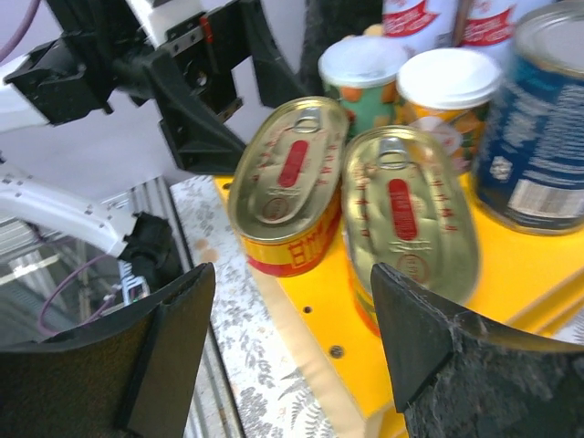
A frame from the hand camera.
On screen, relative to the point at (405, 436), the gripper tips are higher.
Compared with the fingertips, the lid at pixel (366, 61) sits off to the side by 54 mm right.
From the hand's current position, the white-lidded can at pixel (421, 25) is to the right.
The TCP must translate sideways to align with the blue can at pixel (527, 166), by 133 mm right.
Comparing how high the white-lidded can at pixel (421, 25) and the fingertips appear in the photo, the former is higher.
